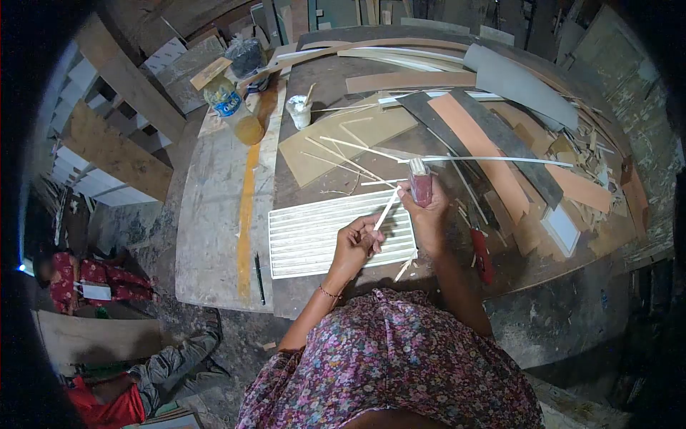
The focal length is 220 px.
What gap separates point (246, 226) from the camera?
1.925 feet

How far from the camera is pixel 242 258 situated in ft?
1.844

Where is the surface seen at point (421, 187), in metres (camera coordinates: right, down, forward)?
(0.091, -0.047, 0.291)

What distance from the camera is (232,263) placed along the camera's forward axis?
1.856 ft

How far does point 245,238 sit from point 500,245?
2.264 feet

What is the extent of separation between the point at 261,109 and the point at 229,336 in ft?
5.065

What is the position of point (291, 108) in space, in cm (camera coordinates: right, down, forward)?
(-17.3, -30.6, 51.8)

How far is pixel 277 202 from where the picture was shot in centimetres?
54.4

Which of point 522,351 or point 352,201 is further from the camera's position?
point 522,351

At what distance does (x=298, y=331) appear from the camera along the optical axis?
0.345 metres

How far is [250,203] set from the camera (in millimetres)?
610

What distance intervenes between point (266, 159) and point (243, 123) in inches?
5.85

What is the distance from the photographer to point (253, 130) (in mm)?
622

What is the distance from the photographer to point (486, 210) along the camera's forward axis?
483 mm

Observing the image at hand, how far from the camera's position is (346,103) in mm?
607

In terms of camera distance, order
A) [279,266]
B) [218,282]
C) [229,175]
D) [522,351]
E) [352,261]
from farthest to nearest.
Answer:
[522,351] > [229,175] > [218,282] > [279,266] > [352,261]

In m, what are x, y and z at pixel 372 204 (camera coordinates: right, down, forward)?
(0.040, -0.042, 0.517)

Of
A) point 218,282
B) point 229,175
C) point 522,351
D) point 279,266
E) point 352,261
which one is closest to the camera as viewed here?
point 352,261

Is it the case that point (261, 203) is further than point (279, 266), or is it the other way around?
point (261, 203)

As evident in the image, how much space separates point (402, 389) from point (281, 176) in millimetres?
537

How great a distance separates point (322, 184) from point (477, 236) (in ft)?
1.337

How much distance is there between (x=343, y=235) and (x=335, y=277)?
6.7 cm
